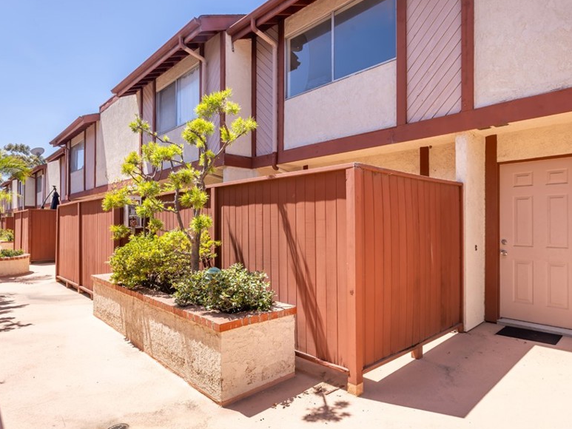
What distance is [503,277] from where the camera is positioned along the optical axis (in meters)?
5.39

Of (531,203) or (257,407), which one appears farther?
(531,203)

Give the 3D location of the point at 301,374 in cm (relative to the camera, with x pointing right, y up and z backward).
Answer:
(19, -181, -388)

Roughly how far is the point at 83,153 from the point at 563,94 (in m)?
18.5

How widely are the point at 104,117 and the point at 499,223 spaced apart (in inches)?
584

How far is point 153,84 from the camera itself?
11.0 m

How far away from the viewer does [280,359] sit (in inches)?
145

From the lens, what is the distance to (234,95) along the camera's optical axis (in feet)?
26.8

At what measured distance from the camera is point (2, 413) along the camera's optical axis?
130 inches

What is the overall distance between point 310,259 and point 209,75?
6.69 meters

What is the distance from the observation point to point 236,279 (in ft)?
12.7

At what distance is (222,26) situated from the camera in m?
8.17

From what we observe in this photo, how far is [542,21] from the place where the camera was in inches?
168

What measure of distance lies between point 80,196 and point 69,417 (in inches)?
627

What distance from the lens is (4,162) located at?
9.61 m

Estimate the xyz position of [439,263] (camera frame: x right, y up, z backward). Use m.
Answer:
(2.09, -0.67, -4.52)

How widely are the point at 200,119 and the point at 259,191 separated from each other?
1265 mm

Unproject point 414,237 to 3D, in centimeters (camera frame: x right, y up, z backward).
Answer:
(157, -28, -408)

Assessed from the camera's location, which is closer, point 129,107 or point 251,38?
point 251,38

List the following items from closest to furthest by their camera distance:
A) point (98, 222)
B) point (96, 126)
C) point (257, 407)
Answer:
point (257, 407) → point (98, 222) → point (96, 126)

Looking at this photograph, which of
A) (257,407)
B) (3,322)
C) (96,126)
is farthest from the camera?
(96,126)

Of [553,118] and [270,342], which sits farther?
[553,118]

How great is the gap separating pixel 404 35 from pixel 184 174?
167 inches
